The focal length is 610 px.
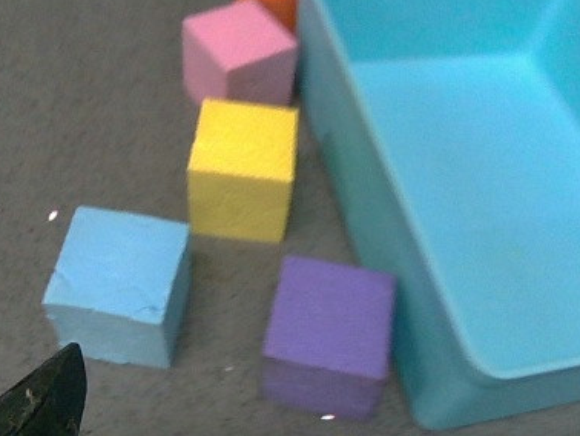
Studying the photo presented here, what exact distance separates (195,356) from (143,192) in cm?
12.5

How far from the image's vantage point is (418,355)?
12.09 inches

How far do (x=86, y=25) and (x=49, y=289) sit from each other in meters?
0.306

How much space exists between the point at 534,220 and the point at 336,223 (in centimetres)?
14.2

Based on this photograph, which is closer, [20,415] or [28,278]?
[20,415]

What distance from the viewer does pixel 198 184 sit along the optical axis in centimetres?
34.8

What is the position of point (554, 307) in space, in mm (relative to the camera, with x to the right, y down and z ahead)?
(167, 57, 387)

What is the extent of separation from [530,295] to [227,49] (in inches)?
9.99

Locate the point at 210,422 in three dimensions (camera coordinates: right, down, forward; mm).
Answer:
(-42, 107, 318)

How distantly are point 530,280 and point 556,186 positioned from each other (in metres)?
0.094

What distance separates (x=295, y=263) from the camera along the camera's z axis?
1.014 feet

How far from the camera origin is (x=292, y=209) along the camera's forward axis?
1.355 feet

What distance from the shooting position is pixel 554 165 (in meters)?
0.469

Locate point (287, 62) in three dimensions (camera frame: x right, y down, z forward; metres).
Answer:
(-0.002, -0.109, 0.429)

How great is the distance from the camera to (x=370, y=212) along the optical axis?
1.144 feet

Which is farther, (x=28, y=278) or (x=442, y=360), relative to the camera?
(x=28, y=278)

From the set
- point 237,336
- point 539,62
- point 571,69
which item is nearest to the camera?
point 237,336

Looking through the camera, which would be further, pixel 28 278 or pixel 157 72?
pixel 157 72

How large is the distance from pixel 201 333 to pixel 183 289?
0.031 meters

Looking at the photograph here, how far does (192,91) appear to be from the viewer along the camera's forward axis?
0.463 meters

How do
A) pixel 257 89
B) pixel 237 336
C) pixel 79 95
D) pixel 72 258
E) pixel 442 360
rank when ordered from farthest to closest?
pixel 79 95
pixel 257 89
pixel 237 336
pixel 72 258
pixel 442 360

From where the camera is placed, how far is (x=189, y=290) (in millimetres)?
364

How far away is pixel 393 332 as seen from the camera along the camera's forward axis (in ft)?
1.113
